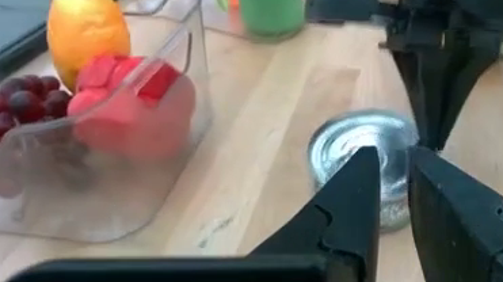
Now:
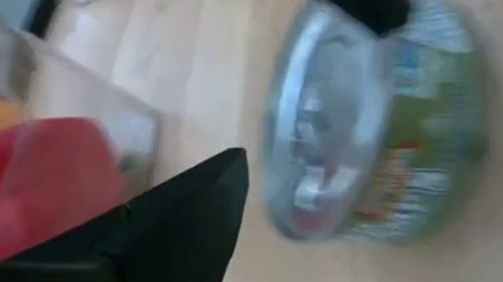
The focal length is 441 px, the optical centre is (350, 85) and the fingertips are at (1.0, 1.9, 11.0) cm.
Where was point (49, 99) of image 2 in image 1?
[190, 65]
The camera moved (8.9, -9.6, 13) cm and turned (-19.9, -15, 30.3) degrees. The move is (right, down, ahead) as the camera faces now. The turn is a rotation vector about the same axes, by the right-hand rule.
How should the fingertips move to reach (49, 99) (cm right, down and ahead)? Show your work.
Same point in image 1: (190, 65)
Lens distortion: small
Without the rotation = (190, 65) rotated by (19.9, 15, -30.3) degrees = (275, -29)
Shift in x = 275 - 49 = 226 px
Pixels from centre = 275 - 350 = -75 px
Depth = (focal length × move right - pixels from centre × move ahead) / shift = (441 × 8.9 - (-75) × 13) / 226 = (3924.9 - (-975)) / 226 = 4899.9 / 226 = 21.7 cm
Right of the camera ≈ -15.0 cm
Down from the camera ≈ 0.7 cm
From the fingertips = (right, down, depth) - fingertips = (-15.0, 0.7, 21.7) - (1.0, 1.9, 11.0) = (-16.0, -1.2, 10.7) cm
Would the fingertips close on that exact spot? no
